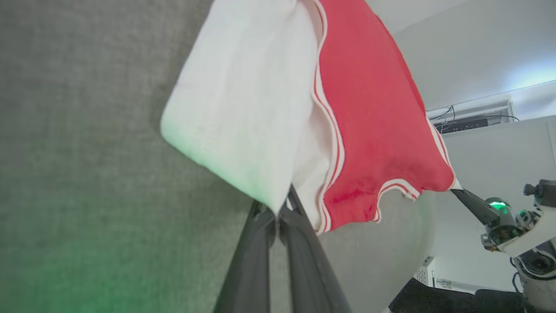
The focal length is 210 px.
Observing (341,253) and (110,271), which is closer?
(110,271)

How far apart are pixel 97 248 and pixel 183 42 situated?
0.333 ft

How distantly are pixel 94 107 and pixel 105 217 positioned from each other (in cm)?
4.3

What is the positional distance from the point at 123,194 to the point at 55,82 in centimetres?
4.8

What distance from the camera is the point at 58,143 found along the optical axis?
0.073m

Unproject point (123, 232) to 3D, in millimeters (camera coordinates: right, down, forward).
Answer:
(-62, 33, 84)

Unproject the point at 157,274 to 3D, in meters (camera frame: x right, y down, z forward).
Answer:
(-0.052, 0.054, 0.091)

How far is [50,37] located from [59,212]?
0.065m

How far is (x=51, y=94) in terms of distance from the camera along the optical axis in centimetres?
7.3

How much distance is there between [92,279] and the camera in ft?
0.250

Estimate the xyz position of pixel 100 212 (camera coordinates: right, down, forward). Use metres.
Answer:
(-0.067, 0.024, 0.079)

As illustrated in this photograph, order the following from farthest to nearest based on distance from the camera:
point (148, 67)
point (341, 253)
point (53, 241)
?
point (341, 253)
point (148, 67)
point (53, 241)

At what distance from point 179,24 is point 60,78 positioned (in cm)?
6.1

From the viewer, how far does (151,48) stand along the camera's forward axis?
0.099 metres

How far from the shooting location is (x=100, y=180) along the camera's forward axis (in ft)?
0.264

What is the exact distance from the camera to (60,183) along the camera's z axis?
0.238ft

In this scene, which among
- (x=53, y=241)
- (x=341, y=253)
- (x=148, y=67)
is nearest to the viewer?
(x=53, y=241)

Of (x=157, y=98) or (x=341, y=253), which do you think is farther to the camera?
(x=341, y=253)

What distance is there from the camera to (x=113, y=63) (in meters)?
0.088

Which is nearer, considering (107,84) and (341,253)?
(107,84)

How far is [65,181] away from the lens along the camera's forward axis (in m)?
0.074

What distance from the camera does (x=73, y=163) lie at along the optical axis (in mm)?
76
